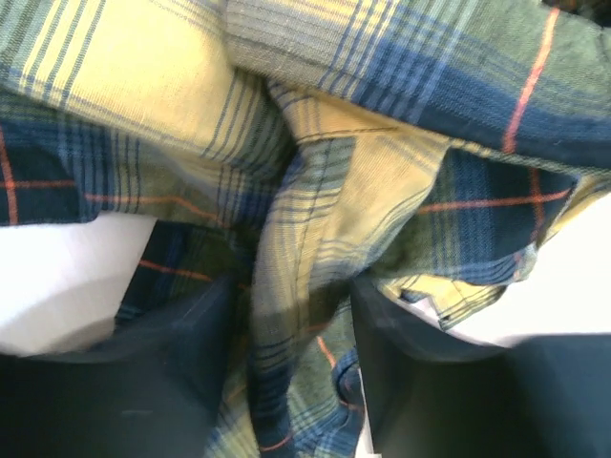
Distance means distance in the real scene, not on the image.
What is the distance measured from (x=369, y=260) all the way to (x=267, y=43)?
0.244ft

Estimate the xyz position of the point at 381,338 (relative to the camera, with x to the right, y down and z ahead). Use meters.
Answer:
(0.016, 0.023, 0.081)

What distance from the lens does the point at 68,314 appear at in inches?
6.02

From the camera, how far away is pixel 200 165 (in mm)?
129

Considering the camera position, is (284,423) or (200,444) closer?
(200,444)

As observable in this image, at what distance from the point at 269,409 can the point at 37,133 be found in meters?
0.129

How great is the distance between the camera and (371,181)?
115 mm

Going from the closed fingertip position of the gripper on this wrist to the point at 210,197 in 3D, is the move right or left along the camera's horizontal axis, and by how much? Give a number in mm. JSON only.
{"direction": "left", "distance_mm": 32}

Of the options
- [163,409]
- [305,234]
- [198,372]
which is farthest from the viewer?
[305,234]

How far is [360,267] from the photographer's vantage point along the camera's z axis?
0.130 m

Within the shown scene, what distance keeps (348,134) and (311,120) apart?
0.038ft

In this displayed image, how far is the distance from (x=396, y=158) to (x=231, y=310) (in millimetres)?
74

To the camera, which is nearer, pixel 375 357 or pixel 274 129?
pixel 375 357

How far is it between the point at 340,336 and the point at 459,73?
4.60 inches

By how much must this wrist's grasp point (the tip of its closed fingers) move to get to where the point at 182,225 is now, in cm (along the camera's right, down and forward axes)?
(-4.9, -2.0, 1.3)

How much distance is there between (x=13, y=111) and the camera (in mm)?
125

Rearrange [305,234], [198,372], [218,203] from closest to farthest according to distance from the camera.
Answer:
[198,372], [305,234], [218,203]

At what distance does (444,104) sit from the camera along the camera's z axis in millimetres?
100

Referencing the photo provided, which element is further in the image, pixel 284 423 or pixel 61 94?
pixel 284 423

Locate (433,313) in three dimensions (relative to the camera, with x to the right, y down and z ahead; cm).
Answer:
(7.2, 4.5, 21.3)

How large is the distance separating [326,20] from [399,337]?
0.078m

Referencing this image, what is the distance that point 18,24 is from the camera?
8.9 cm

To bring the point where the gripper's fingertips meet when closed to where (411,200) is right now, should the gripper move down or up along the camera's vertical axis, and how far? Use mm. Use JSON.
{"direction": "up", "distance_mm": 27}

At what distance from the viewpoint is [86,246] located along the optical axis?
0.153 m

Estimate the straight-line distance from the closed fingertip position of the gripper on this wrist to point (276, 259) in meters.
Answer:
0.033

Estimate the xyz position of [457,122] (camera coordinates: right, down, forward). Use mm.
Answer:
(41, -30, 101)

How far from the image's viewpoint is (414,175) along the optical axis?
0.115 meters
